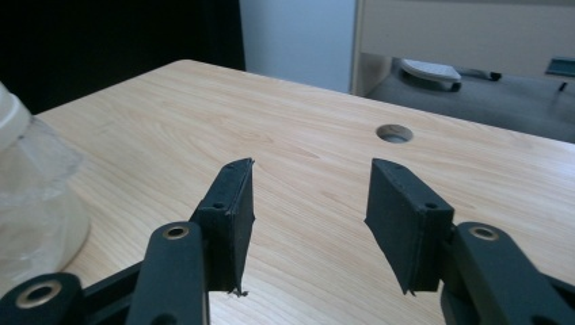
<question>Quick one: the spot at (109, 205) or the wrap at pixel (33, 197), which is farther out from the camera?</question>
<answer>spot at (109, 205)</answer>
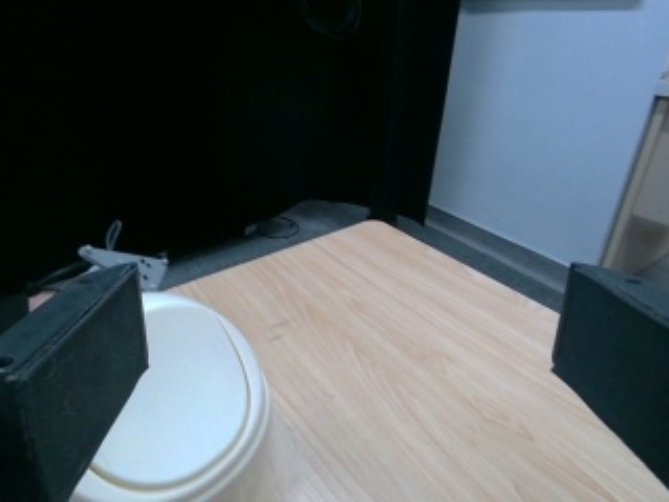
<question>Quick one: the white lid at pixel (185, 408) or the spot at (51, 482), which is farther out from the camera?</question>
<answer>white lid at pixel (185, 408)</answer>
